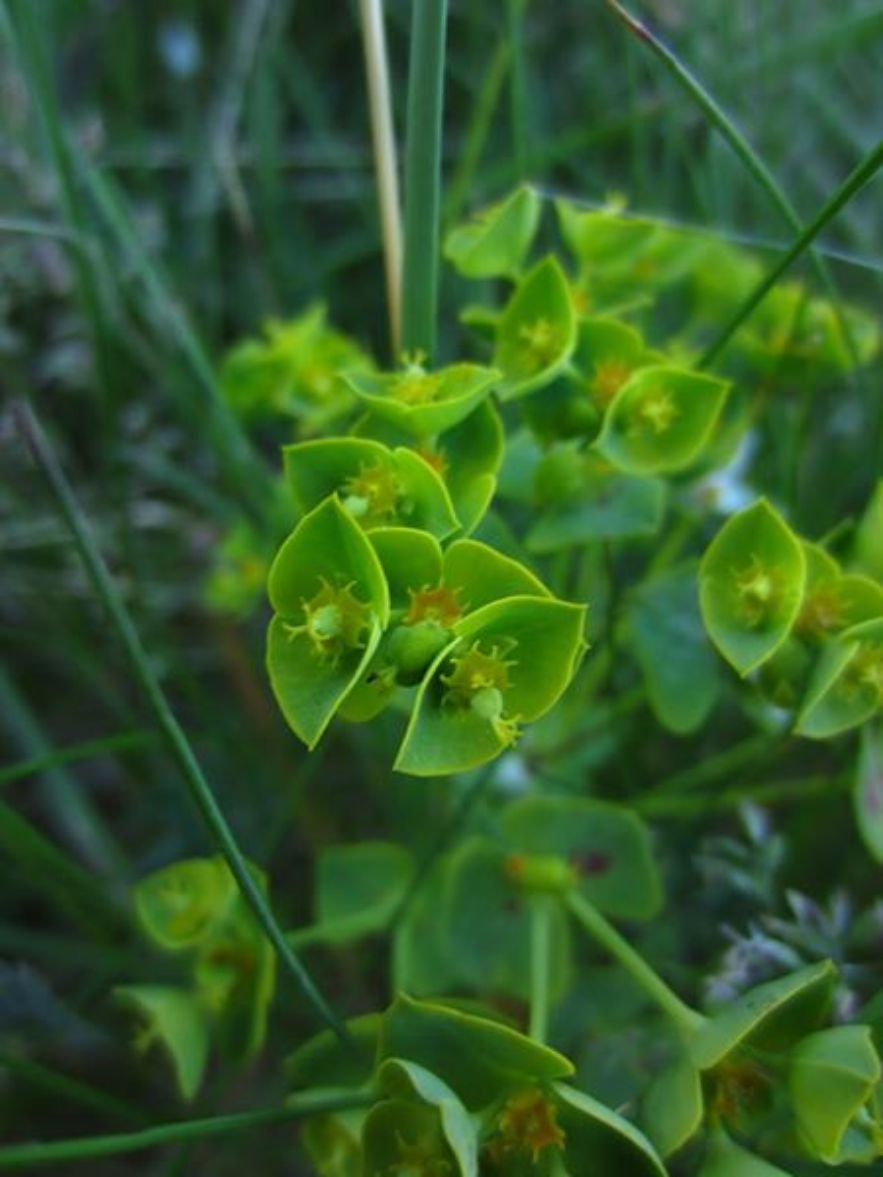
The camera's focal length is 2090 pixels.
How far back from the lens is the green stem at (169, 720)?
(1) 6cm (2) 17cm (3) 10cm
(2)
